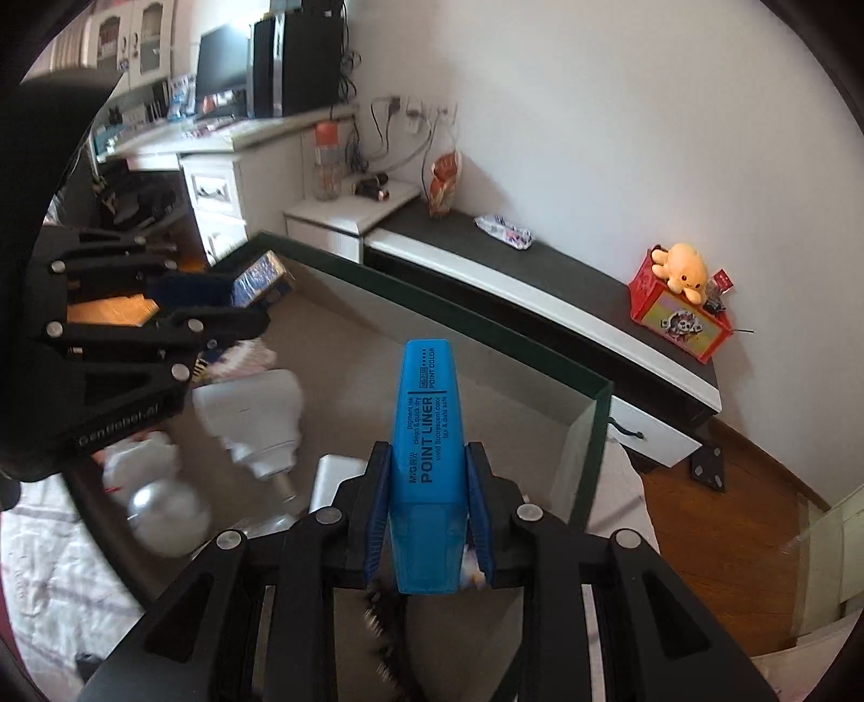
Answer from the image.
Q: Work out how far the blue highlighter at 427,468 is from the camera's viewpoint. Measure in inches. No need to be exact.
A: 4 inches
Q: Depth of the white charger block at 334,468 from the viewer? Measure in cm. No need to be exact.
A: 14 centimetres
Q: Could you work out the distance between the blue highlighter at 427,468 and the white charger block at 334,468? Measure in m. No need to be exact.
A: 0.06 metres
